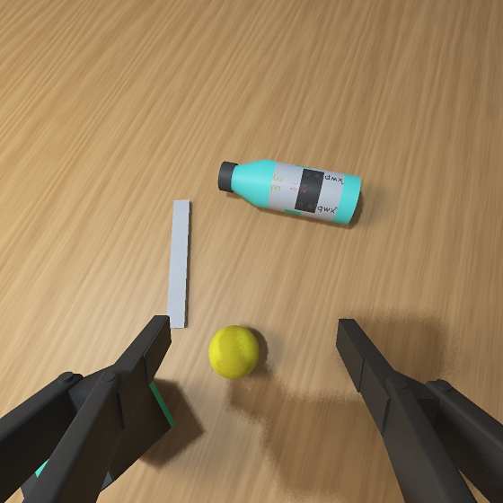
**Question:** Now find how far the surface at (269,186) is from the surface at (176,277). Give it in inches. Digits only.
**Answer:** 5

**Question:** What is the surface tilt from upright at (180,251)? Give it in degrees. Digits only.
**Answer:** 90

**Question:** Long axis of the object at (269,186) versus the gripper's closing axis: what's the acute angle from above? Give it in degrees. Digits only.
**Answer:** 13

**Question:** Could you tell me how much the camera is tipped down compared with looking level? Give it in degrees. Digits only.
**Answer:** 71

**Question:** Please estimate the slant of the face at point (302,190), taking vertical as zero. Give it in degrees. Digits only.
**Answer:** 59

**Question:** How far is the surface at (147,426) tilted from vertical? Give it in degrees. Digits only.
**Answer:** 0

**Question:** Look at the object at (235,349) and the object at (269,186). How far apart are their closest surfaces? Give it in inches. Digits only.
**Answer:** 5

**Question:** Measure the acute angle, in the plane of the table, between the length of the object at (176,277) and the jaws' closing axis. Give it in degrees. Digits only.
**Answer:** 87

